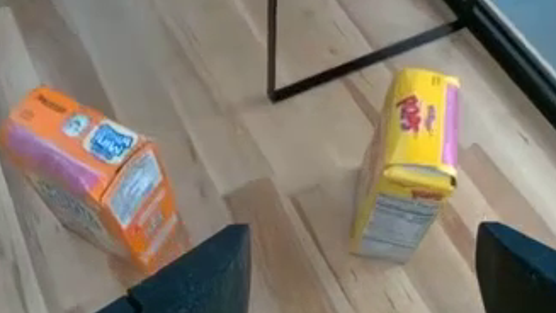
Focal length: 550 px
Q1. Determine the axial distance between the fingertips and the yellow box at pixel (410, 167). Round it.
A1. About 17 centimeters

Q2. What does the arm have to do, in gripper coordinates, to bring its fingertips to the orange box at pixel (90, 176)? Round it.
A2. 12 centimeters left, 5 centimeters down, 15 centimeters forward

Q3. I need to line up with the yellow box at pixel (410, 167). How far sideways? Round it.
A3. 4 centimeters right

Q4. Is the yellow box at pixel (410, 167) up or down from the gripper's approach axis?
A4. Down

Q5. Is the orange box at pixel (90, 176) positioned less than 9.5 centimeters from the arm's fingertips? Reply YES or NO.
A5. NO

